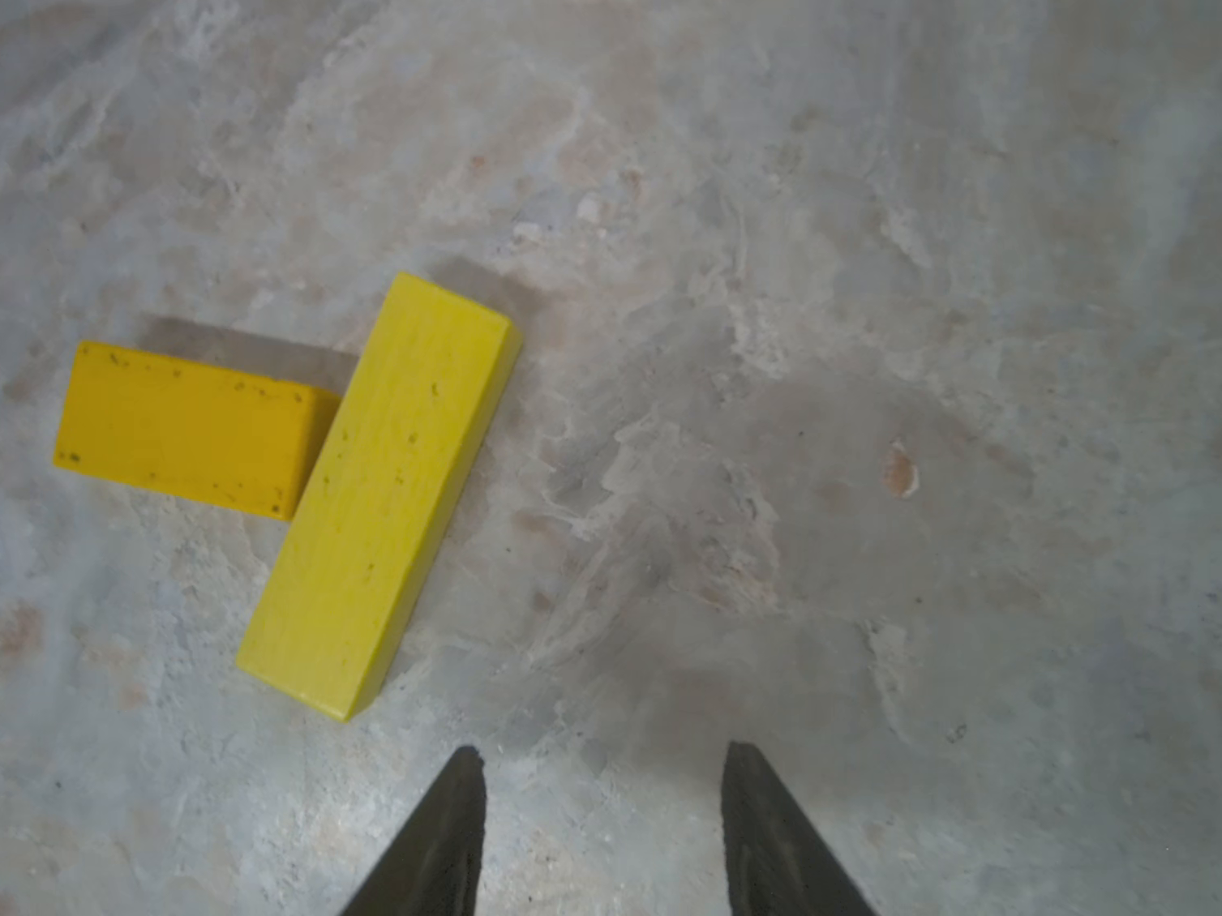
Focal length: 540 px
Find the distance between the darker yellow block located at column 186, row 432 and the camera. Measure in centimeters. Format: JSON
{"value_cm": 13}
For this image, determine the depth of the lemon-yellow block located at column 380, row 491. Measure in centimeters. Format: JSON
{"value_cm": 12}
